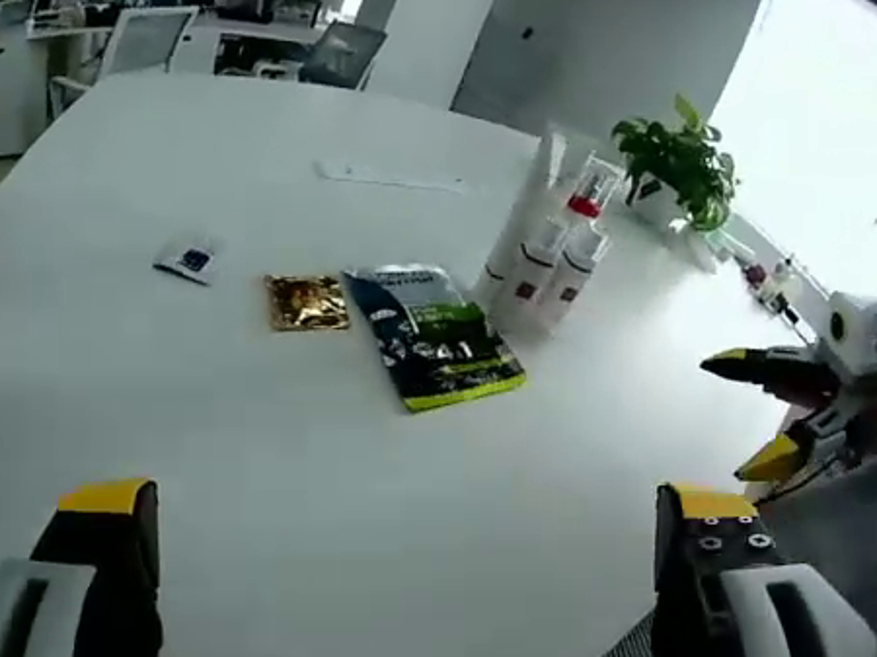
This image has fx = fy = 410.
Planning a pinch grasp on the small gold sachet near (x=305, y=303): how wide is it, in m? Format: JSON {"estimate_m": 0.063}
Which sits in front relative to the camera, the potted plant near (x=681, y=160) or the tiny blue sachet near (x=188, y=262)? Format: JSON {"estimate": "tiny blue sachet"}
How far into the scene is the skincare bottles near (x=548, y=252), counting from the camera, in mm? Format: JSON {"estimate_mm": 324}
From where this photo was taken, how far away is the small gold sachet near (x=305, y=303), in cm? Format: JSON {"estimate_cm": 32.4}
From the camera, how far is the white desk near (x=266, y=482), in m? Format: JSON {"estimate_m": 0.204}
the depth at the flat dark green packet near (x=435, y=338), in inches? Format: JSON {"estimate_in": 13.2}
